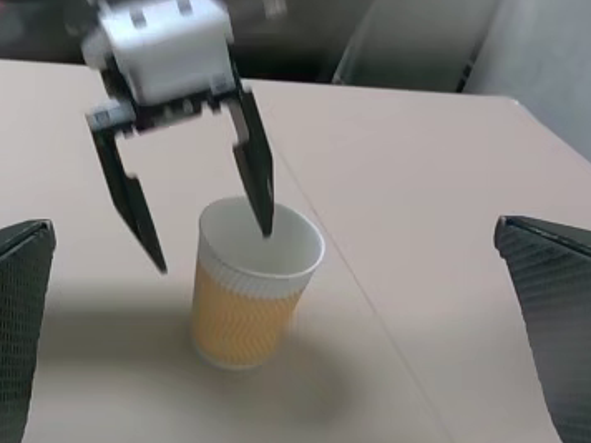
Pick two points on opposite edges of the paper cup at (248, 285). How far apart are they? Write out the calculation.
True span ~ 6.2 cm
Edge pixels: (196, 281), (304, 290)
Apparent span = sqrt((304 - 196)**2 + (290 - 281)**2) = 108 px
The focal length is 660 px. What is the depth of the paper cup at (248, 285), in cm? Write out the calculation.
Distance from the camera = focal length * true span / apparent span = 660 * 6.2 / 108 = 37.9 cm
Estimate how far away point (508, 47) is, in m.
1.152
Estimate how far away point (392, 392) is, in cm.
41.7
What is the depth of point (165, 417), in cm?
36.6
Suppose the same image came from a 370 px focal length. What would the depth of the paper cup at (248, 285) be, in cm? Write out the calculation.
Distance from the camera = focal length * true span / apparent span = 370 * 6.2 / 108 = 21.2 cm
